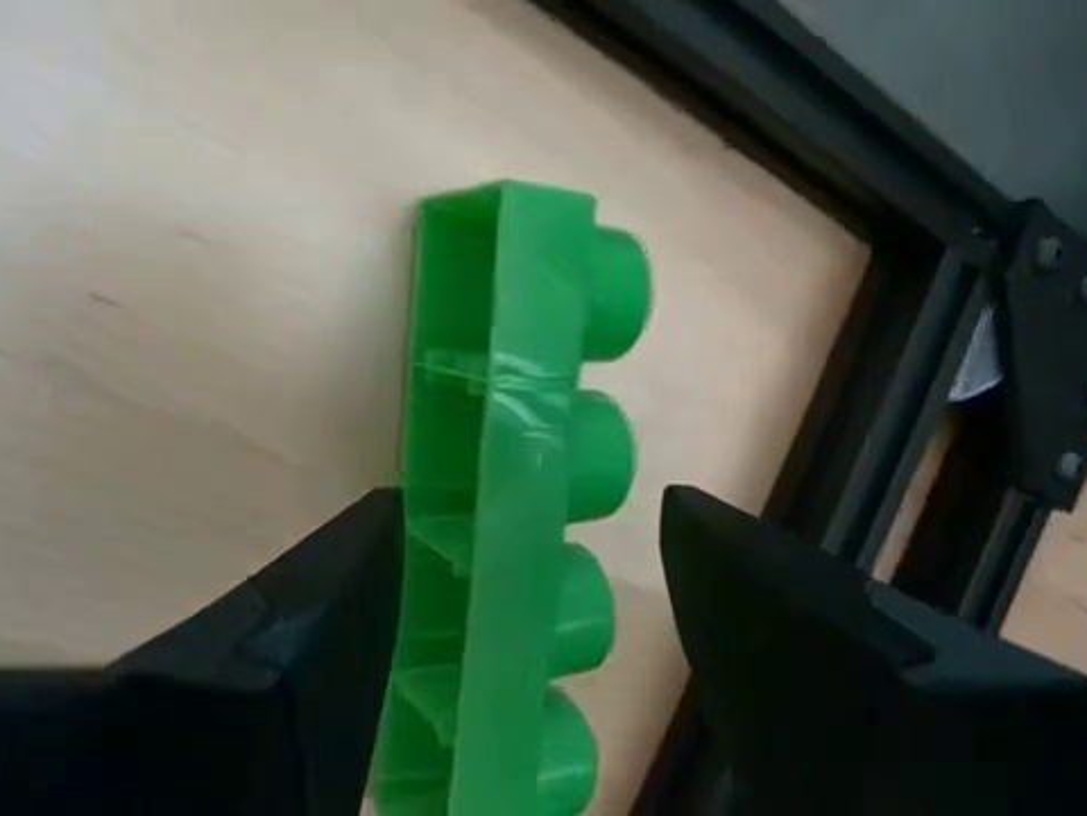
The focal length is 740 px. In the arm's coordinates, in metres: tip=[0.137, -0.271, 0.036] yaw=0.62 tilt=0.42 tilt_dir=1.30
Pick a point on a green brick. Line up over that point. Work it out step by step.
Green brick: at (510, 499)
Where the gripper would land: (519, 523)
Offset right in the picture ≈ -0.001 m
Offset up in the picture ≈ 0.003 m
Picture right, in the arm's axes = (cos(yaw), sin(yaw)) = (cos(0.62), sin(0.62)) = (0.814, 0.581)
Picture up, in the arm's axes = (-sin(yaw), cos(yaw)) = (-0.581, 0.814)
Move = offset right × picture right + offset up × picture up = -0.001 × (0.814, 0.581) + 0.003 × (-0.581, 0.814) = (-0.003, 0.002) m
Target = tip + move = (0.137, -0.271) + (-0.003, 0.002) = (0.134, -0.269) m
Length of the move = √((-0.003)² + 0.002²) = 0.004 m
Lined up before the move (within 0.02 m)? 0.004 < 0.02, so yes
